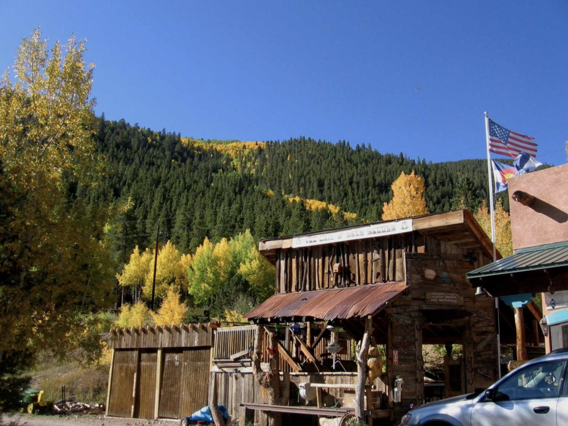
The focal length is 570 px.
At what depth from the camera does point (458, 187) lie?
65179mm

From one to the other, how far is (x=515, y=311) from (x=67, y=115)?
13.1 meters

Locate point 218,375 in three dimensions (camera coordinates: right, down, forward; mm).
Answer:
(-2182, 5363, 18860)

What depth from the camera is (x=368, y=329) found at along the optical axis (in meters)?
13.7

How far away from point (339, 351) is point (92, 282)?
8737 mm

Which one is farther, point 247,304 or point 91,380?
point 247,304

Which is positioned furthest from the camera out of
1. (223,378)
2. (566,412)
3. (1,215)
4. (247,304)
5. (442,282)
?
(247,304)

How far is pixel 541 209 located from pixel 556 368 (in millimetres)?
6323

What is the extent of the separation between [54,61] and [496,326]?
14.8 metres

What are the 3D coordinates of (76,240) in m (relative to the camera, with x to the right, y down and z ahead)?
(-4.76, 0.63, 13.08)

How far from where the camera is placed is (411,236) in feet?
52.8

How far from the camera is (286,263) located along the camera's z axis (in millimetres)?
18984

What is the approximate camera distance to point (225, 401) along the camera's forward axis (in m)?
18.4

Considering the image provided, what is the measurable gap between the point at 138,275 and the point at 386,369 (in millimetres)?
61630

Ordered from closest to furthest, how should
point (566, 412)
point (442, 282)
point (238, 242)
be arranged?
point (566, 412), point (442, 282), point (238, 242)

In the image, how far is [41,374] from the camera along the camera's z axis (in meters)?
38.7

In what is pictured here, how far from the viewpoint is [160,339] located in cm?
2127

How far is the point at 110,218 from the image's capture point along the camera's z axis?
47.4ft

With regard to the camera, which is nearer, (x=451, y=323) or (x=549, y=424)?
(x=549, y=424)

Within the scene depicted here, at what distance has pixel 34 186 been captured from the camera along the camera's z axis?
42.1 feet

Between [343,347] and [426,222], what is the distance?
6.60 metres

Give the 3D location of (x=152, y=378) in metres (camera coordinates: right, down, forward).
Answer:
(-4.99, 6.25, 21.55)

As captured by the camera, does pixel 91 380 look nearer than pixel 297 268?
No
